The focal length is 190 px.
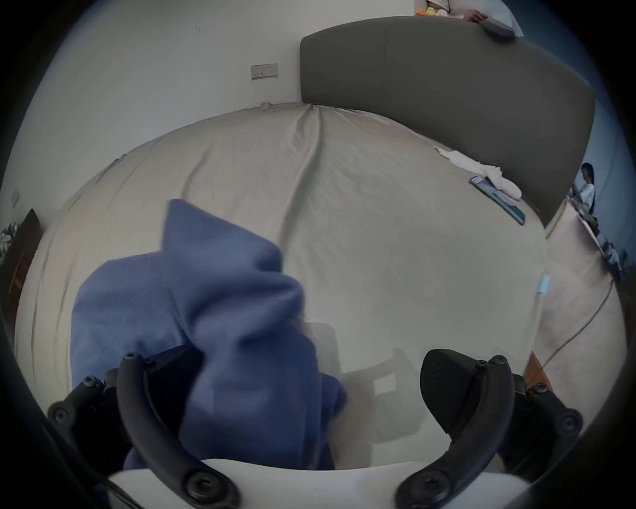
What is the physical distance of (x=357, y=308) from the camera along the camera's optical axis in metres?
0.142

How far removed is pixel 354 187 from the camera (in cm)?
24.8

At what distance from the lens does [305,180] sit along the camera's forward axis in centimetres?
25.5

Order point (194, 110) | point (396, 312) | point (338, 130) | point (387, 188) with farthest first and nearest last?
point (194, 110), point (338, 130), point (387, 188), point (396, 312)

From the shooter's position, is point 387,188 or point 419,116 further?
point 419,116

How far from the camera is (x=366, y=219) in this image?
20.6 centimetres

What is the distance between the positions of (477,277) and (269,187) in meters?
0.284

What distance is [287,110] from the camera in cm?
71.7

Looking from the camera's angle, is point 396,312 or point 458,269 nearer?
point 396,312

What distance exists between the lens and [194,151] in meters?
0.383

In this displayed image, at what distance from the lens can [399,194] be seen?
0.802 ft

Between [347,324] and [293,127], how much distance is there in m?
0.548

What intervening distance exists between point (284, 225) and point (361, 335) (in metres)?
0.132

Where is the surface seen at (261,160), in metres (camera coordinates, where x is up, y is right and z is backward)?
(0.173, -0.103, -0.305)

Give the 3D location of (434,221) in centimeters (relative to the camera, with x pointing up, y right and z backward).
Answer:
(4.4, 15.1, -21.2)

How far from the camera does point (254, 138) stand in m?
0.404

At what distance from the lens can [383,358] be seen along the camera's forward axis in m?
0.117

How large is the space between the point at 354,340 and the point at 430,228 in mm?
166

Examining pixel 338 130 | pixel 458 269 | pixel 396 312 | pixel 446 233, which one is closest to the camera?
pixel 396 312

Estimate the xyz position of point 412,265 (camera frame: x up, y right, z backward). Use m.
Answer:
(-0.009, 0.092, -0.169)

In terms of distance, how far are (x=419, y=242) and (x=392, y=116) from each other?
27.32 inches

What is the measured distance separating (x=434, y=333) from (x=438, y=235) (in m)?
0.124

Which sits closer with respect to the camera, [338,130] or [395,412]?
[395,412]
